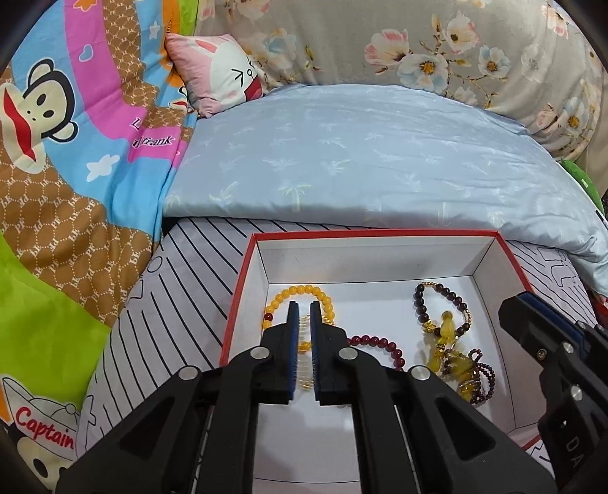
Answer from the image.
Prompt: Give the depth of the spot at pixel (x=216, y=220) relative to the camera. I need it in centimeters. Leave out the unit.
Response: 29.7

Prompt: Give the depth of the spot at pixel (x=394, y=323) relative to the camera. I need it in centimeters. Leave out the unit.
Response: 18.5

Prompt: Give the depth of the spot at pixel (x=487, y=268) relative to the camera. I need it in centimeters. Leave out the unit.
Response: 18.3

Prompt: Give the depth of the spot at pixel (x=501, y=290) relative to the camera. I need it in centimeters. Leave out the unit.
Response: 16.0

Prompt: Give the depth of the spot at pixel (x=372, y=343) relative to the camera. I need it in centimeters. Leave out the unit.
Response: 17.2

Prompt: Give the depth of the spot at pixel (x=273, y=282) relative to the camera. I need it in centimeters. Leave out the unit.
Response: 21.9

Prompt: Quick check: how far is the spot at pixel (x=207, y=97) from the spot at pixel (x=501, y=290) (centimeters)? Leave out the unit.
Response: 81.9

Prompt: Estimate the distance between the camera and the spot at pixel (x=207, y=97). I need it in centimeters. Leave out the unit.
Response: 57.7

